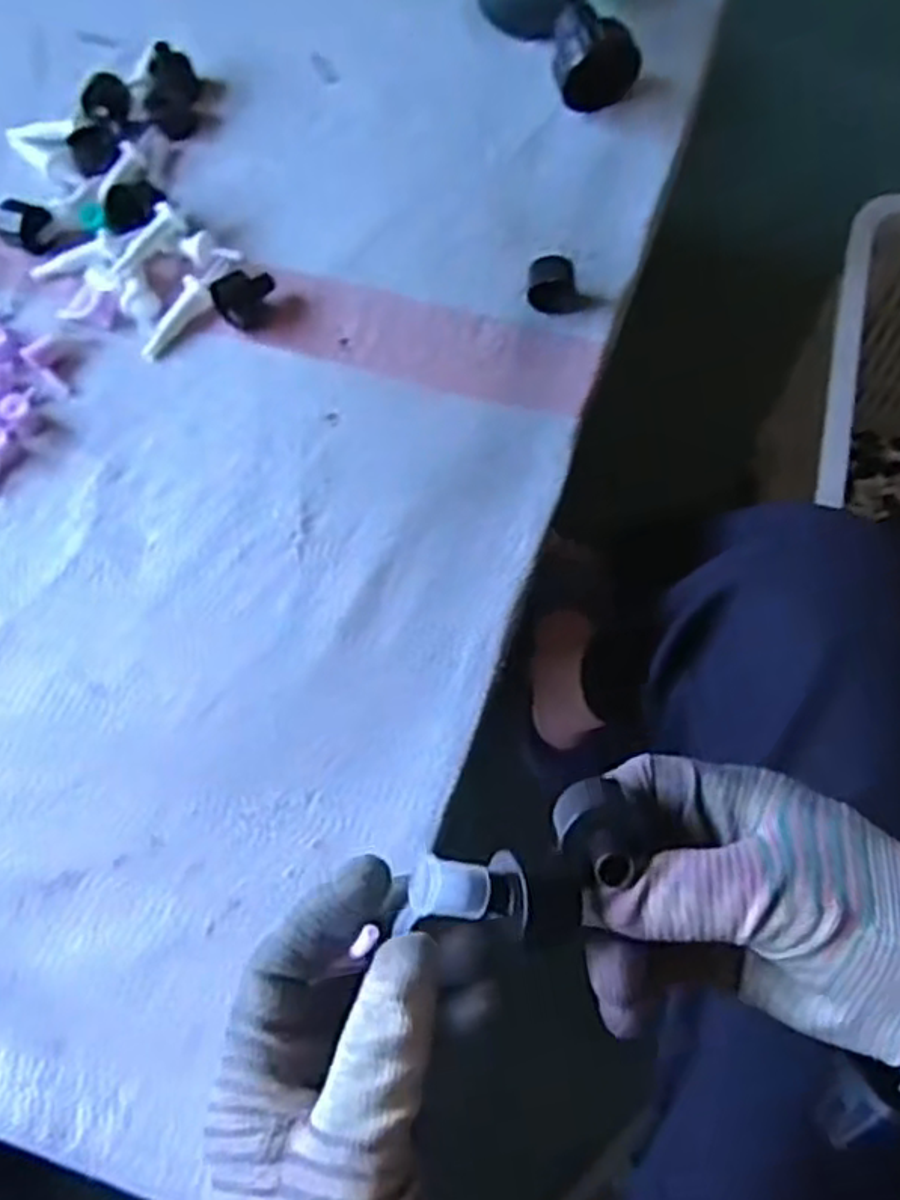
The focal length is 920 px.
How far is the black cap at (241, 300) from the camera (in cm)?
56.7
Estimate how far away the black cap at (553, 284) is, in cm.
56.8
